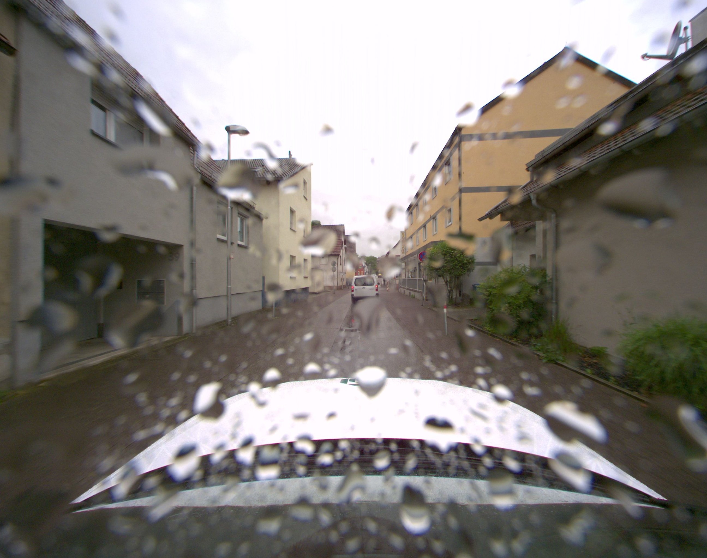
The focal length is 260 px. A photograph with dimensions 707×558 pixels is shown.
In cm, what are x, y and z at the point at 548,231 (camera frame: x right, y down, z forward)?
(467, -112, 650)

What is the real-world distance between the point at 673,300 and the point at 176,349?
8.72m

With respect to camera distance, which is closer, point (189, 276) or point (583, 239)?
point (583, 239)

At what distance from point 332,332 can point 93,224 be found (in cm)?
550

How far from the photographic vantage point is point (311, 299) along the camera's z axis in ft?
63.0

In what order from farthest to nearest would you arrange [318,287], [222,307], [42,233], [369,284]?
1. [318,287]
2. [369,284]
3. [222,307]
4. [42,233]

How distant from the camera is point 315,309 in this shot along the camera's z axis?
13.3 meters

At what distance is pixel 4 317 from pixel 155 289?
140 inches

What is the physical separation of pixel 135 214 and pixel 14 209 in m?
1.88

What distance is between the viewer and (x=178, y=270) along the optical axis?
22.9 feet

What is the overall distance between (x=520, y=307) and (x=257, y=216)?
10.9 m

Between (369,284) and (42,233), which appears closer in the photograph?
(42,233)

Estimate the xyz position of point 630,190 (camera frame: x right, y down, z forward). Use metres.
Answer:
(4.64, -1.47, 4.51)

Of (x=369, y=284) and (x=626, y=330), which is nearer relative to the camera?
(x=626, y=330)

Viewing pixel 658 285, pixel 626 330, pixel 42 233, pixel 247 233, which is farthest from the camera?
pixel 247 233

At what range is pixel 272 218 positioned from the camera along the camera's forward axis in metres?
13.6

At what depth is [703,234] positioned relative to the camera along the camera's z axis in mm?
3545

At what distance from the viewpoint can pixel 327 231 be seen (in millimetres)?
41083

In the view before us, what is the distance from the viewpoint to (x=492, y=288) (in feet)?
21.9

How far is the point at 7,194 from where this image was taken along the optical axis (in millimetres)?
3528

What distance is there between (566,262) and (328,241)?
35464 millimetres

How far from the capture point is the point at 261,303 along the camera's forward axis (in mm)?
13004

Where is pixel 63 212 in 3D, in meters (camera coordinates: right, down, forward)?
(-4.54, -0.99, 4.08)
